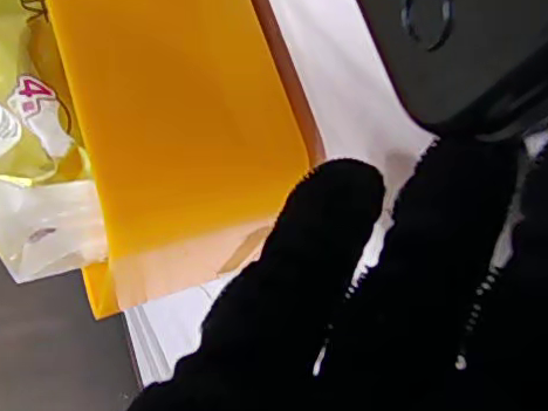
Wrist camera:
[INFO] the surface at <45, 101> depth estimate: 0.18 m
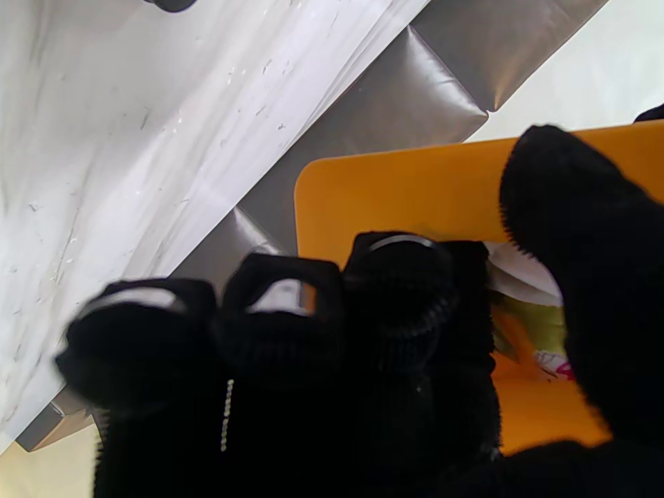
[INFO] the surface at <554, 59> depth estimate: 0.59 m
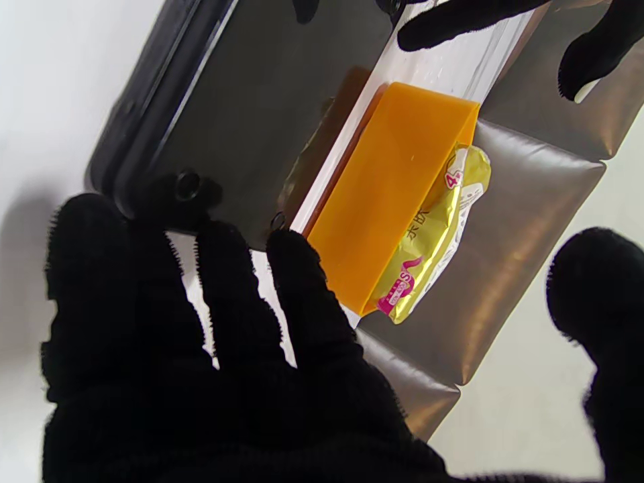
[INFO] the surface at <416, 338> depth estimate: 0.60 m
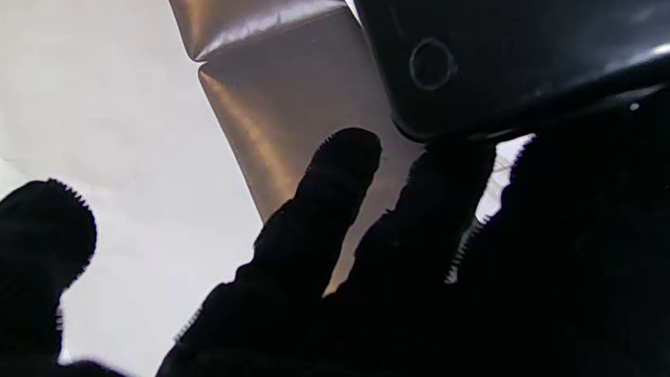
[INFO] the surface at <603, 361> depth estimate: 0.07 m
